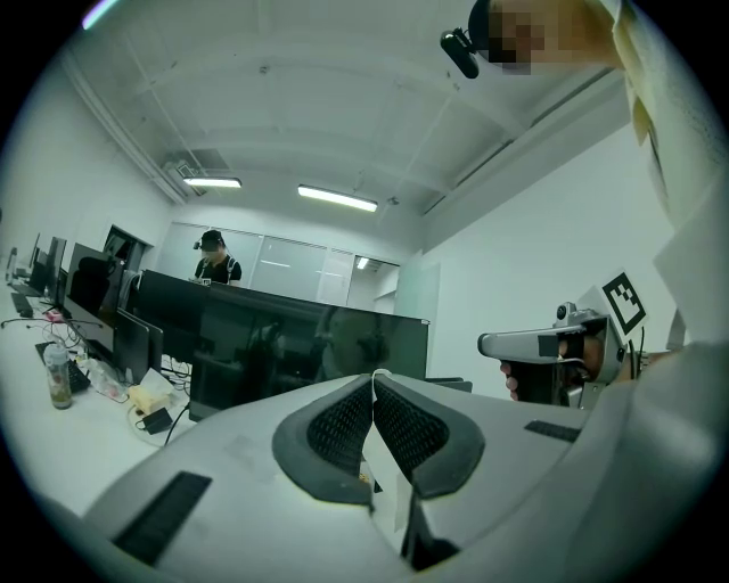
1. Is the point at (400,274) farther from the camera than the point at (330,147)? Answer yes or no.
Yes
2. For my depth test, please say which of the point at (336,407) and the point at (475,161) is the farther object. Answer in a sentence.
Between the point at (336,407) and the point at (475,161), the more distant from the lens is the point at (475,161).
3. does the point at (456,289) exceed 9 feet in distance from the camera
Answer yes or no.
No
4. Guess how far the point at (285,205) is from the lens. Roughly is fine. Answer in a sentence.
Relative to the camera, the point at (285,205) sits at a depth of 9 feet.
